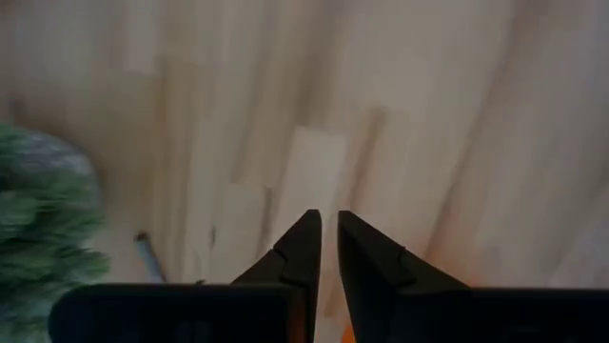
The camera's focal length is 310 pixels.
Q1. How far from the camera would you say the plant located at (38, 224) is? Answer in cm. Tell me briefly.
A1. Somewhere near 14.1 centimeters.

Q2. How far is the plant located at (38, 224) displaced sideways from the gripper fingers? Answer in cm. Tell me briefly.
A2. Estimate: 13.4 centimeters to the left.

